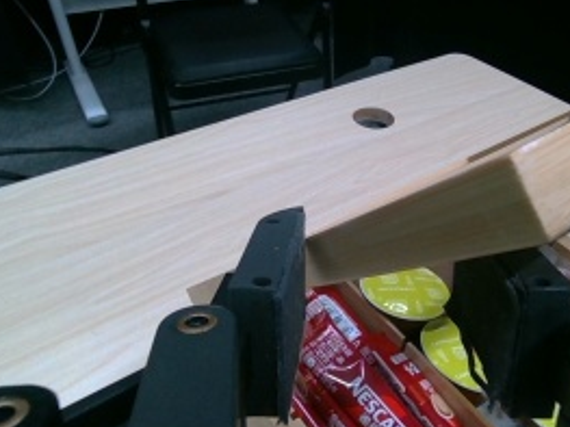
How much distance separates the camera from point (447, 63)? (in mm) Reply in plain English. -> Somewhere near 671 millimetres.
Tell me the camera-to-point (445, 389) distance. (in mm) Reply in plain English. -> Roughly 218 millimetres.
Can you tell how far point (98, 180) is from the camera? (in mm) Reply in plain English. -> I'd say 467 millimetres.
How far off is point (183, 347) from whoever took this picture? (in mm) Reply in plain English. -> 67 millimetres from the camera.
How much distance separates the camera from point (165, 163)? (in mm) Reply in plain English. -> 486 millimetres, roughly.
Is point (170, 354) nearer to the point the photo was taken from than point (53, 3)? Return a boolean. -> True
